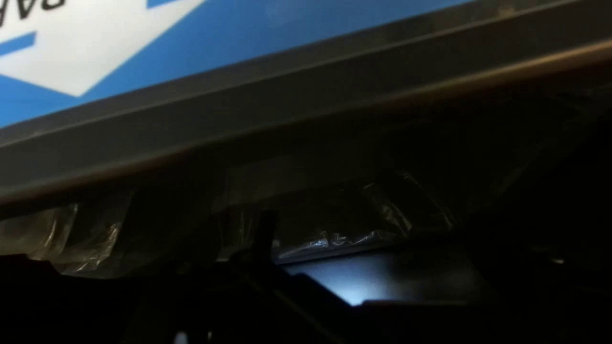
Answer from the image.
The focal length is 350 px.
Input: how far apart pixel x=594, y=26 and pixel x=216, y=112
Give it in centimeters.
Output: Looks like 10.2 cm.
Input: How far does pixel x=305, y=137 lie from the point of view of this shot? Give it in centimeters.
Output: Estimated at 10.3 cm.
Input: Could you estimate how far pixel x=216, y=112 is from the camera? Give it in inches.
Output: Depth: 4.1 in.
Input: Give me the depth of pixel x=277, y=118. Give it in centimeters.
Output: Somewhere near 10.0 cm.
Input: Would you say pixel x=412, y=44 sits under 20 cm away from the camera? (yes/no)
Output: yes
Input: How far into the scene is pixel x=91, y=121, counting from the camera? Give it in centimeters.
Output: Approximately 11.3 cm.
